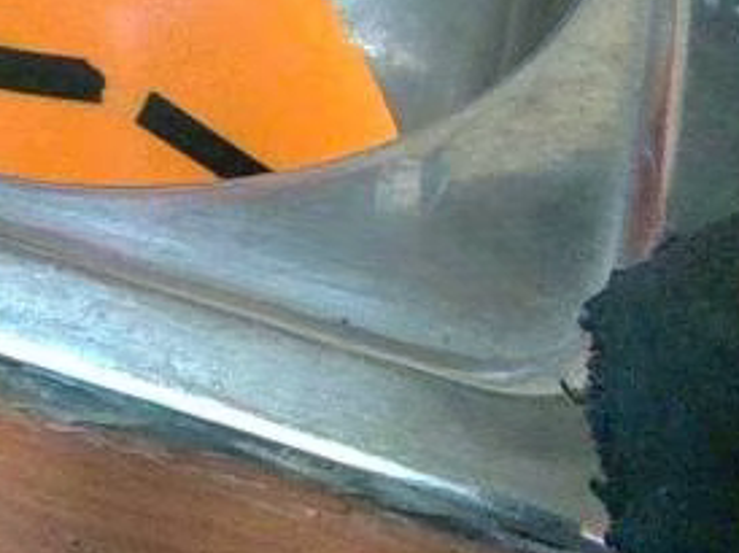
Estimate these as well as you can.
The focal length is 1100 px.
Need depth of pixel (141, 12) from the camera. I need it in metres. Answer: 0.352m.
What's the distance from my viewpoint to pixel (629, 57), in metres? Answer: 0.200m.
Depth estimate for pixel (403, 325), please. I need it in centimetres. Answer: 16.1cm.
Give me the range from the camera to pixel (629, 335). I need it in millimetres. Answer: 99mm.
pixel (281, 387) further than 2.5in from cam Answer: Yes.
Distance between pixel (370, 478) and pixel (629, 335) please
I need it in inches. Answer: 2.2in.
